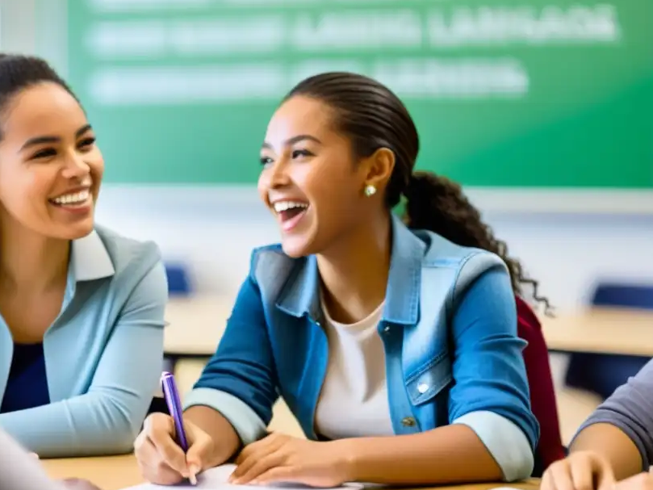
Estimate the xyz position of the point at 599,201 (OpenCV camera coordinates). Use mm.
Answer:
(1257, -201, 4910)

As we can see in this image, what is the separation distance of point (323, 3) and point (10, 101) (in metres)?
3.33

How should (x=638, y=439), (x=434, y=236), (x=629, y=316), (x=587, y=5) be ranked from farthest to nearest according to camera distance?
(x=587, y=5)
(x=629, y=316)
(x=434, y=236)
(x=638, y=439)

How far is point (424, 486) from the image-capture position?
165cm

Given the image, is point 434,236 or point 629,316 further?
point 629,316

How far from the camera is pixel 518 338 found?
6.16 feet

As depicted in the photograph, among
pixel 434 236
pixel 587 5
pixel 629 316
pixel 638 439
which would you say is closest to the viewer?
pixel 638 439

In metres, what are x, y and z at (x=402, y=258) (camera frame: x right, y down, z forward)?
(0.14, 0.03, 1.99)

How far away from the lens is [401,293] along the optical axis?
76.6 inches

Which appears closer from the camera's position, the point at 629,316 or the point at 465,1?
the point at 629,316

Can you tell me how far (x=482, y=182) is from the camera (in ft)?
16.7

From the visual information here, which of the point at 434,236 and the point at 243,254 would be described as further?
the point at 243,254

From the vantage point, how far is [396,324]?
6.35 ft

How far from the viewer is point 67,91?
86.5 inches

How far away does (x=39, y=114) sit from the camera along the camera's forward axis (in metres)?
2.11

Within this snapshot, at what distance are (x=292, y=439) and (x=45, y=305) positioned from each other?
73 centimetres

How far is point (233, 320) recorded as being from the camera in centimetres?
206

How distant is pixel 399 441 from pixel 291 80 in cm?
385

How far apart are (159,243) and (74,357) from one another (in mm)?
3506

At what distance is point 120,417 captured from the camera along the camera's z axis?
1921mm

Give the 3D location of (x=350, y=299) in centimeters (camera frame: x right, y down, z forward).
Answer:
(5, 10, 204)

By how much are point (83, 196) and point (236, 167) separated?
327cm

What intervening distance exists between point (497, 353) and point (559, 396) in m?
2.37
